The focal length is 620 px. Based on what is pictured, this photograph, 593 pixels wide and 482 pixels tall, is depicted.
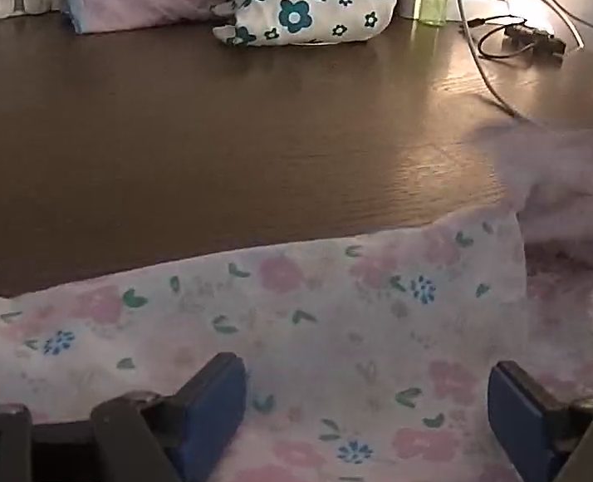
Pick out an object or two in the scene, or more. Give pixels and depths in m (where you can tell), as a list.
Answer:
- brown desk [120, 125]: 0.369 m
- blue-flowered folded cloth [306, 9]: 0.519 m
- pink floral garment [169, 333]

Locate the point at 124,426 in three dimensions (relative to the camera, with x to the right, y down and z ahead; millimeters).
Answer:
(-27, 28, 91)

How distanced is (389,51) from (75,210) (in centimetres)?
37.8

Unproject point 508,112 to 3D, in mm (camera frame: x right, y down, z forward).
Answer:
(157, -96, 438)

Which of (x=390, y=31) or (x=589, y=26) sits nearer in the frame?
(x=390, y=31)

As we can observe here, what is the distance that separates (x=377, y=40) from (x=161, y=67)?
23.0 cm

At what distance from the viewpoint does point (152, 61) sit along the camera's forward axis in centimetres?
48.7

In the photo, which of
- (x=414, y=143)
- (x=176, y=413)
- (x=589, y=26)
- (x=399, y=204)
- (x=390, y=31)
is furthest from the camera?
(x=589, y=26)

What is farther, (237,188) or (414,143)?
(414,143)

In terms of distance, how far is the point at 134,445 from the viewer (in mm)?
85

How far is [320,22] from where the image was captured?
0.53m

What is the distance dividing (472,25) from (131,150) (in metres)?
0.51

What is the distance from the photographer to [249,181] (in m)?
0.32

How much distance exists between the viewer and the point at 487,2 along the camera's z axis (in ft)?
2.46

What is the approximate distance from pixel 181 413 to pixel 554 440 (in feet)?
0.21

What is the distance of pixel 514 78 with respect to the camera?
0.53 meters

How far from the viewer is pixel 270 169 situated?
0.33 meters

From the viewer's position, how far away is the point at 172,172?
320 millimetres
